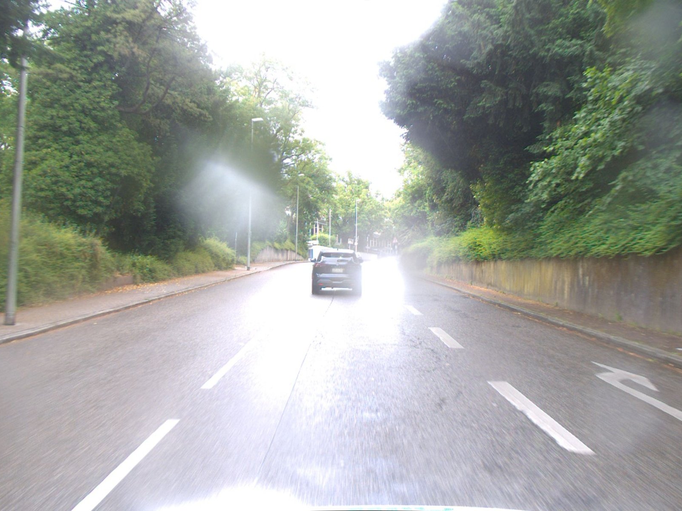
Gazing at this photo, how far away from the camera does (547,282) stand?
21.2 meters

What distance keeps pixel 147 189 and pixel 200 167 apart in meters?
3.63

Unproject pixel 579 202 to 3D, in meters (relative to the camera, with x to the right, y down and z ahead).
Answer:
(7.01, -1.50, 20.04)

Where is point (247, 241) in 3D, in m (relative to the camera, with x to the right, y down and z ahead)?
(-8.17, -1.15, 60.38)

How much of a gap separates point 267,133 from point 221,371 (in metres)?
54.4

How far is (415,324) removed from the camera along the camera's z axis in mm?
14356

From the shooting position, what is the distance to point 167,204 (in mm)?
30896

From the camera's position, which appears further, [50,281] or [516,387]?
[50,281]

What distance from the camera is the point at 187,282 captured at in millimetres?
29902

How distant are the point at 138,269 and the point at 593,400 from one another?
23.0 metres

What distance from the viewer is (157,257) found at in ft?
103

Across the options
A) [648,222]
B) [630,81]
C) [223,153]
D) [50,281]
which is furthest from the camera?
[223,153]

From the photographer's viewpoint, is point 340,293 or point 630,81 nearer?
point 630,81

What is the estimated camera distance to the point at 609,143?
1527 cm

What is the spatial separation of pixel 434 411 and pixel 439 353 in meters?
3.98

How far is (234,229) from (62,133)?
117 ft

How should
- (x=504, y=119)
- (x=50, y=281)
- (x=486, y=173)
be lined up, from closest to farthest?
(x=50, y=281)
(x=504, y=119)
(x=486, y=173)

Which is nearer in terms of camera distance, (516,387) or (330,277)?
(516,387)

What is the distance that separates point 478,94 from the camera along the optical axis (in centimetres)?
2176

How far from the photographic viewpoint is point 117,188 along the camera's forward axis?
25044mm

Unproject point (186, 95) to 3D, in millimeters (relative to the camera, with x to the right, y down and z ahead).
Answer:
(-6920, -6847, 31035)

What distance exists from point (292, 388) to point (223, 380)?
39.6 inches

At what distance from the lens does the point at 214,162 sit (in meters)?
32.3
